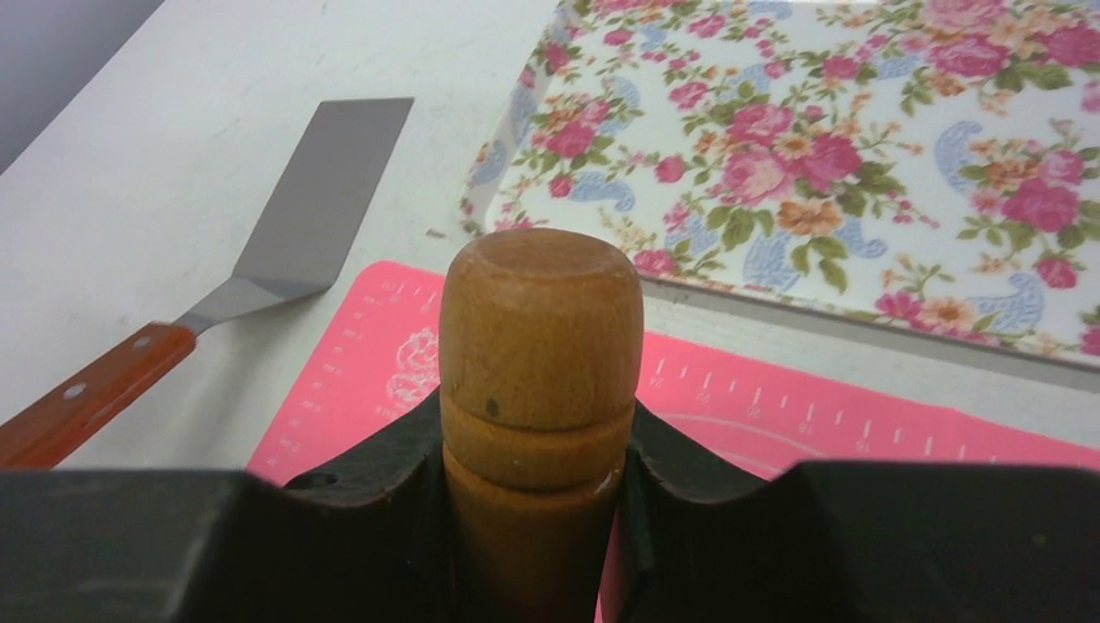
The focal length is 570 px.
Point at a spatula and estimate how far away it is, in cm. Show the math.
Pixel: (288, 266)
Opposite edges: (63, 459), (408, 112)
Apparent size = √((408 - 63)² + (459 - 112)²) = 489 px
True size ≈ 24.1 cm
Depth = focal length × true size / apparent size = 570 × 24.1 / 489 = 28.1 cm
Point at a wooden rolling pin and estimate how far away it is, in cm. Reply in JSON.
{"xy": [540, 314], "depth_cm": 6.4}
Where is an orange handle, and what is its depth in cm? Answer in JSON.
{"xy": [55, 425], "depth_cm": 19.8}
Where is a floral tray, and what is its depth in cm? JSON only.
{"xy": [826, 156], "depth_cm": 25.1}
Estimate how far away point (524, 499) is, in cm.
7.5
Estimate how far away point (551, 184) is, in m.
0.283
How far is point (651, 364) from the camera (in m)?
0.230
